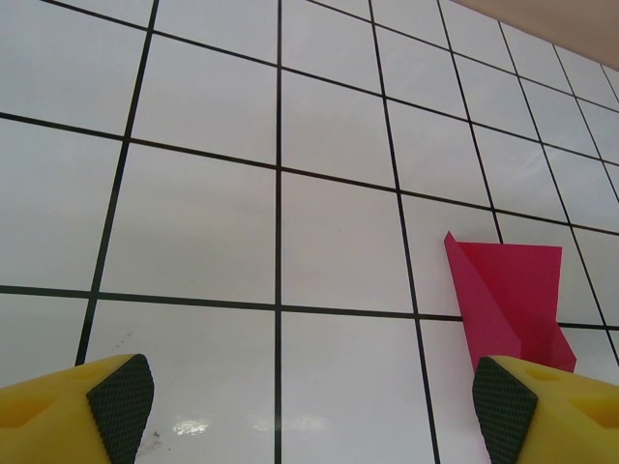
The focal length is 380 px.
Along the tool axis, the paper plane sits beyond the tool tip by 175 millimetres.
Laterally, the paper plane lies away from the gripper tips by 153 millimetres to the right.
